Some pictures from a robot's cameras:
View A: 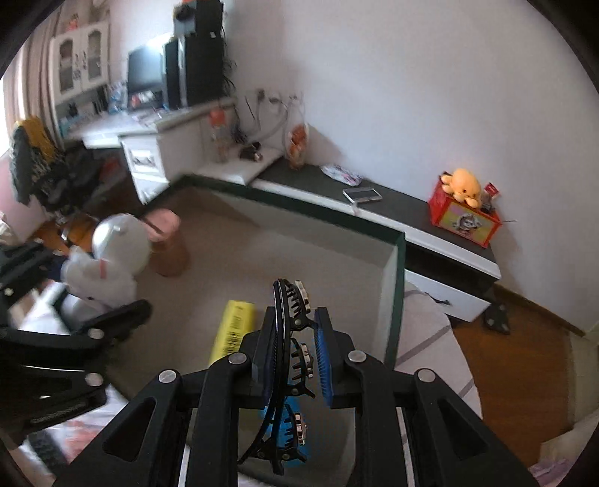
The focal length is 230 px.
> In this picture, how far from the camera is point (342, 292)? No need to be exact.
~22 cm.
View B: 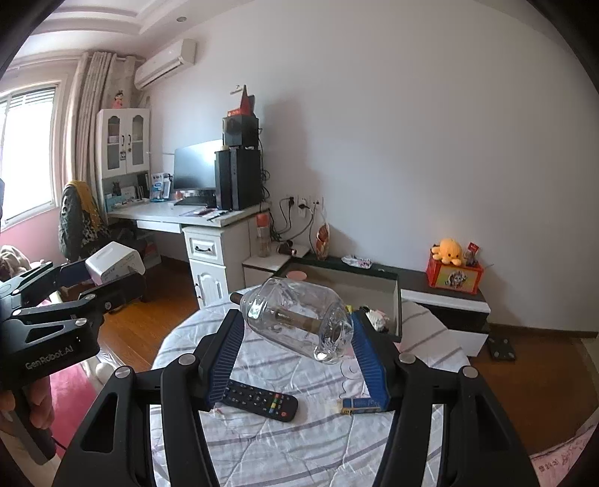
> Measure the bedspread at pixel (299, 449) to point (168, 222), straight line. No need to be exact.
~138 cm.
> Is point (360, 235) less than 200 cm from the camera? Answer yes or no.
Yes.
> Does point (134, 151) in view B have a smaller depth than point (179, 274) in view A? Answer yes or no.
No.
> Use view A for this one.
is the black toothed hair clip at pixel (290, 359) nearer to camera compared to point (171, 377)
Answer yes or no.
No.
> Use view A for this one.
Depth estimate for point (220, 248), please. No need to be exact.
~25 cm.
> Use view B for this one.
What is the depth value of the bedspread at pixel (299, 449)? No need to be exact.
~20 cm.
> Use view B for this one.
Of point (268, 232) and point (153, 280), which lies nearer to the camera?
Point (268, 232).
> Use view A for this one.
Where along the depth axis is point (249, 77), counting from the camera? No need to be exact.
~88 cm.
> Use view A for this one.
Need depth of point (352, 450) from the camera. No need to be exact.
~12 cm.
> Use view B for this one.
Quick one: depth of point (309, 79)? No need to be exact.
~116 cm.
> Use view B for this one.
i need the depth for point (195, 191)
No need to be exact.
~173 cm.
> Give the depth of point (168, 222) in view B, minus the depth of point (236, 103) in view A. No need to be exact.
26 cm.
